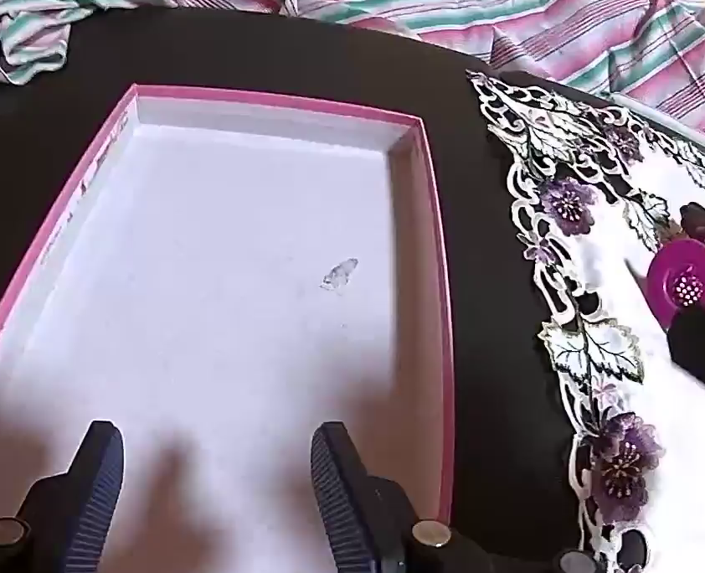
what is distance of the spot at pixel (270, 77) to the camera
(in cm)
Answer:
I'd estimate 36.7 cm.
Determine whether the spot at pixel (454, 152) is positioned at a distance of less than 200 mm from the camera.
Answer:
Nope
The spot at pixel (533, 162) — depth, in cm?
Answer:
Close to 36.4 cm.
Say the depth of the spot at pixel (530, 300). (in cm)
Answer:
Its depth is about 27.5 cm.
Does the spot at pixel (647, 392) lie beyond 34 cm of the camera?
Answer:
Nope
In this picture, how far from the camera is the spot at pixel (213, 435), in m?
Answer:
The depth is 0.195 m.
